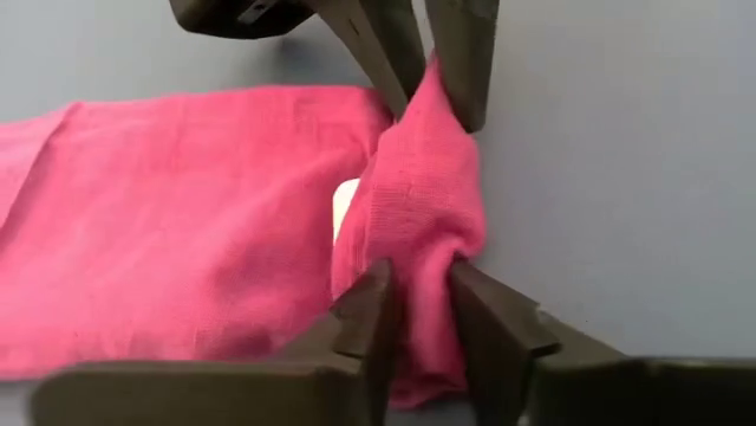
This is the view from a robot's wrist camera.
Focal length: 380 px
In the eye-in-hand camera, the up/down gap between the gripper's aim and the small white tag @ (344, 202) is 20 mm up.
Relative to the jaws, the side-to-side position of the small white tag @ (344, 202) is 21 mm to the left.
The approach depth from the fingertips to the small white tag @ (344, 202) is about 14 mm.
